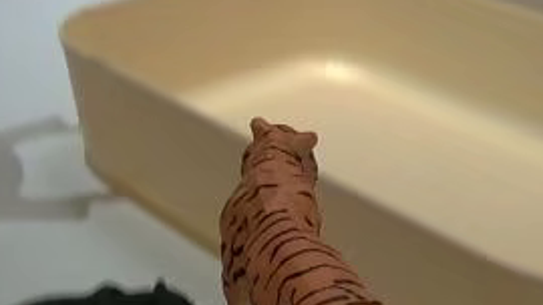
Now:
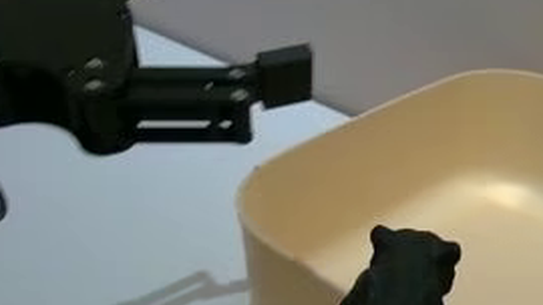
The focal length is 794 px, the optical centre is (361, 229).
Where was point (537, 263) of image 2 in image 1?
[355, 120]
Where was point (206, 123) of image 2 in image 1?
out of view
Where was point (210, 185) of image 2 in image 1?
hidden
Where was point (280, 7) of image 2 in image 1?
out of view
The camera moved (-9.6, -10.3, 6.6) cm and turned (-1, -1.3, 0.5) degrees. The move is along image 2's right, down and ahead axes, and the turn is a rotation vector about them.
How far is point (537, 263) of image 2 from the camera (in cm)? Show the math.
Match in image 1: (355, 120)
Lens distortion: small
With the camera's turn undone = (355, 120) rotated by (1, 1.3, -0.5) degrees = (372, 106)
Parallax in x = 372 − 537 = -165 px
Pixels from centre = 372 − 361 = 11 px
Depth = (focal length × move right − pixels from centre × move ahead) ÷ parallax = (794 × (-9.6) − 11 × 6.6) ÷ (-165) = (-7622.4 − 72.6) ÷ (-165) = -7695 ÷ (-165) = 46.6 cm
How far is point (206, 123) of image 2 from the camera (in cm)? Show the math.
Match in image 1: out of view, so can't triangulate
Depth ≈ 25.5 cm
